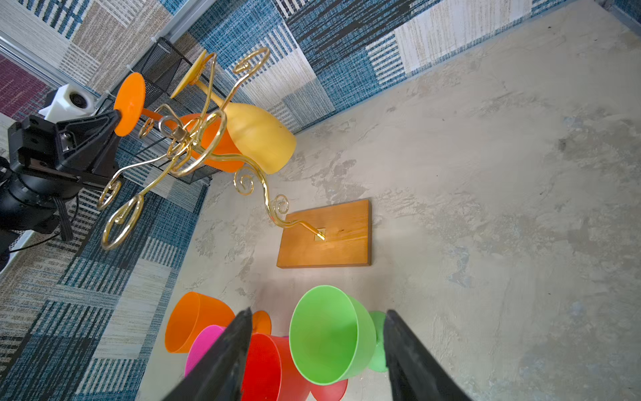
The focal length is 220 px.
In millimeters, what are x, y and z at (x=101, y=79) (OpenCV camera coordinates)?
(-628, -325, 658)

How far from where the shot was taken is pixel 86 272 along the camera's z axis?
0.622m

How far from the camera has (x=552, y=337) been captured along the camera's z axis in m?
0.256

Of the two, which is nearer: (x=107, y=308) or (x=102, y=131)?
(x=102, y=131)

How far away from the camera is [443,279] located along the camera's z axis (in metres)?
0.338

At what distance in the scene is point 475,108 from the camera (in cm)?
43.7

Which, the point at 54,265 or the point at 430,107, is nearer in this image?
the point at 430,107

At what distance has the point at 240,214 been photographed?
703 mm

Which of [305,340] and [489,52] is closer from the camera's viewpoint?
[305,340]

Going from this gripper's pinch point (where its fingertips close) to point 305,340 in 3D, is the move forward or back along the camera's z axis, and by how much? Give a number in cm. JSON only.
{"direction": "forward", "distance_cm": 16.7}

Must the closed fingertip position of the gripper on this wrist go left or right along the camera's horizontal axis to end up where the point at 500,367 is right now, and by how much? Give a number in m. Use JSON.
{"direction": "right", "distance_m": 0.219}

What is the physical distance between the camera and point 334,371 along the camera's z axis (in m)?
0.251

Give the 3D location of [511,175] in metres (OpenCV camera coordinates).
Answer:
(0.304, -0.033, 0.351)

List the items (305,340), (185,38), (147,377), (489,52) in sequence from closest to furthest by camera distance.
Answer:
1. (305,340)
2. (489,52)
3. (185,38)
4. (147,377)

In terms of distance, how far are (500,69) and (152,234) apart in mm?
1052

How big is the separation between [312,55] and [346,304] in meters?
0.556

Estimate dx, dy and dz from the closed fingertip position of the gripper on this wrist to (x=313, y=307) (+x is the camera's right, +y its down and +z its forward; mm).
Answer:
(-3, 73, 176)

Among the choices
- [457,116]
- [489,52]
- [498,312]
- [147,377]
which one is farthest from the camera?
[147,377]

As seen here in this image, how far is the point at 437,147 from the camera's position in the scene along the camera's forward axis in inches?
17.44

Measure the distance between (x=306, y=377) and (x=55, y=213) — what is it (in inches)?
15.03

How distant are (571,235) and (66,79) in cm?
117.7

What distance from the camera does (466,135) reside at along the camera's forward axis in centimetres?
42.1

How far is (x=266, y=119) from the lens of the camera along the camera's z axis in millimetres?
356

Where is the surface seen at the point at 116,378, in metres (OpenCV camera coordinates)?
(-0.557, 0.467, 0.622)

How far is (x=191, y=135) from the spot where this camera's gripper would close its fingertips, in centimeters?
24.3

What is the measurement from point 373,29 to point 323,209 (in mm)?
408

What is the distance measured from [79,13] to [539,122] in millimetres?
967
